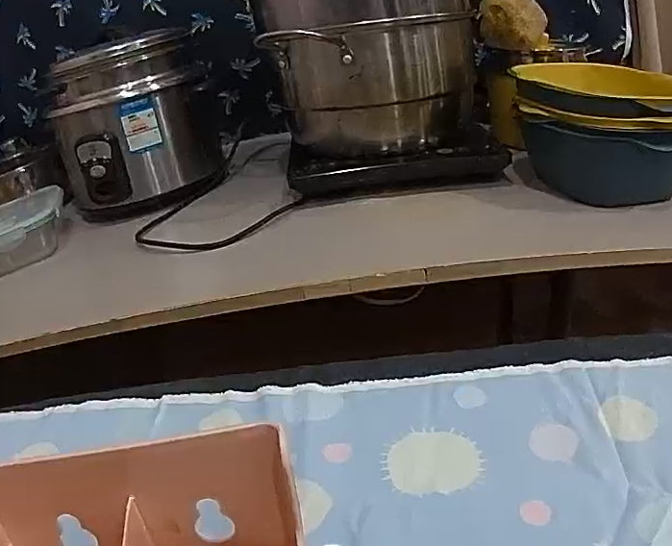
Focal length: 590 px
range the spot at (578, 160) to the spot at (371, 106) (inches) = 10
range the spot at (119, 455) to the spot at (556, 311) (inches) = 25
range the spot at (344, 303) to the spot at (97, 426) (inches) = 12
proximity winner the spot at (97, 426) vs the spot at (556, 311) = spot at (97, 426)
